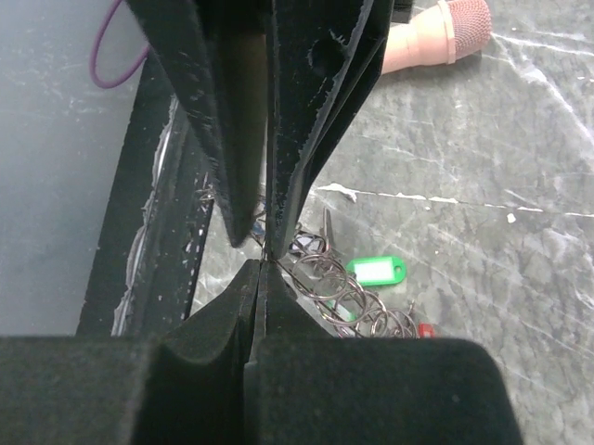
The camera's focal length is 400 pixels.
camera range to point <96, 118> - 44 centimeters
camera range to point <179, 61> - 9 centimeters
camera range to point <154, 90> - 43 centimeters
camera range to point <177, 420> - 4 centimeters
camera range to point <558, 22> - 34 centimeters
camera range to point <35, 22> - 51 centimeters
